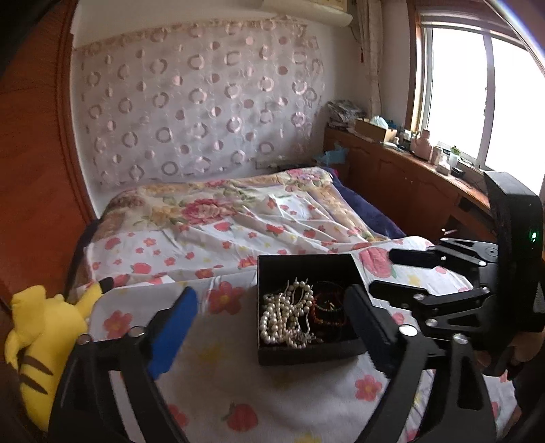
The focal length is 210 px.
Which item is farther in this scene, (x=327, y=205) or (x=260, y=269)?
(x=327, y=205)

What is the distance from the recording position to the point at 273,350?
0.170 meters

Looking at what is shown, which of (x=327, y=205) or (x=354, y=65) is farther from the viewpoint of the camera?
(x=354, y=65)

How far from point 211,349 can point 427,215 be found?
1.474 m

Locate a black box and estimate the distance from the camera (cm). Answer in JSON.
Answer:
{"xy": [308, 354], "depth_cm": 18.2}

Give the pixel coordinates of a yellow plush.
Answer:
[37,344]

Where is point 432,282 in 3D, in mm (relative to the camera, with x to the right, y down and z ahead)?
(295, 93, 295)

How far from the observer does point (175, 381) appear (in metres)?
0.173

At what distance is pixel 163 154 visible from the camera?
1.603 metres

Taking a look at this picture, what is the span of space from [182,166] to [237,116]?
26.86 inches

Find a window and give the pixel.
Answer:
(477, 89)

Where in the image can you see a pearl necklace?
[284,315]

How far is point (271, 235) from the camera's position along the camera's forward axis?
81.2cm

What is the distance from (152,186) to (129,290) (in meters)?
1.027

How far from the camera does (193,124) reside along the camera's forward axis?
1555 mm

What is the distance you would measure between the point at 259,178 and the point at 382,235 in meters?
0.795

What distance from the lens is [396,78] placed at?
130.6 cm

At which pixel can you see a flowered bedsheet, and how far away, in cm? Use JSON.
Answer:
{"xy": [218, 378], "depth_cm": 18.4}

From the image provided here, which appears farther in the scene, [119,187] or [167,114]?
[119,187]

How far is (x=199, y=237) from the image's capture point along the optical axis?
0.782 metres

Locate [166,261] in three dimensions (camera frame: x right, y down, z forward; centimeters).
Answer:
(-38.3, 10.5, 68.3)

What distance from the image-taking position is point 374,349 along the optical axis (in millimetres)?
72
